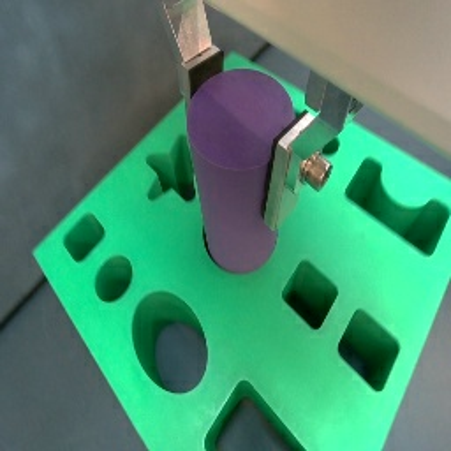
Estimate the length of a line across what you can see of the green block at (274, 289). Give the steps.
Actual size ≈ 25.8 cm
Edges: (40, 261), (437, 309)
Size in pixels = √((437 - 40)² + (309 - 261)²) = 400 px
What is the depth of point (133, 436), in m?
0.19
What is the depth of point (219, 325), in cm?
16.6
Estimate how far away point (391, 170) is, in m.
0.20
